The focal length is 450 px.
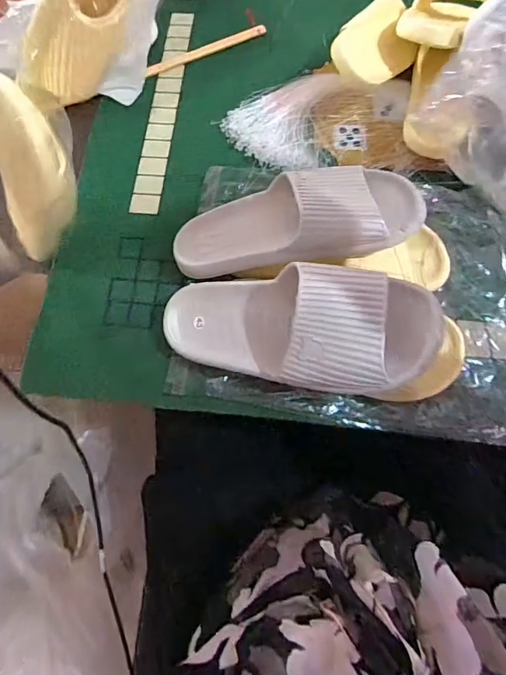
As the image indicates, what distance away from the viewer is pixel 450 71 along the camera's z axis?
0.492m

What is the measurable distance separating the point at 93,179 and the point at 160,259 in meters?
0.155

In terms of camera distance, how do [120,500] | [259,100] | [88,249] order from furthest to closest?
[120,500] → [259,100] → [88,249]

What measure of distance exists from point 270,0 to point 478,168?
460mm

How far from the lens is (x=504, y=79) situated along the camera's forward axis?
455 millimetres

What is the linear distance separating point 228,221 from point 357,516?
0.355 m

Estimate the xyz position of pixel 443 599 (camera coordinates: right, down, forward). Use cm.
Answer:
(11.7, 15.2, 35.7)

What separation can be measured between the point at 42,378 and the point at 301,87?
517 millimetres

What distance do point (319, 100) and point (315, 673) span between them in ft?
1.914

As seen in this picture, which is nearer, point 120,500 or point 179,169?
point 179,169

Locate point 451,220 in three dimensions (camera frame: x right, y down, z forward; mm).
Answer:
(242, -159, 562)

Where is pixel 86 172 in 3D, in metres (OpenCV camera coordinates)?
(-0.231, -0.235, 0.562)

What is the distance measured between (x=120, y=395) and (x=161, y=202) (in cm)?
24.6

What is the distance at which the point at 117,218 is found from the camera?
1.809ft

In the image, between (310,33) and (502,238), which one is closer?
(502,238)

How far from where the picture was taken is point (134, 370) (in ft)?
1.691

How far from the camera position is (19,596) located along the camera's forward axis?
2.165 ft

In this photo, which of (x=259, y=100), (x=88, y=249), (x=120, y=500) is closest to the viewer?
(x=88, y=249)

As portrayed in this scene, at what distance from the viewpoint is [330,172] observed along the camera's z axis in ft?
1.504

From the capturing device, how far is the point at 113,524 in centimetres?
76.1

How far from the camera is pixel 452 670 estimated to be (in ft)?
1.059

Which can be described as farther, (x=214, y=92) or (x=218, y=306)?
(x=214, y=92)

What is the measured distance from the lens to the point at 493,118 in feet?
1.576
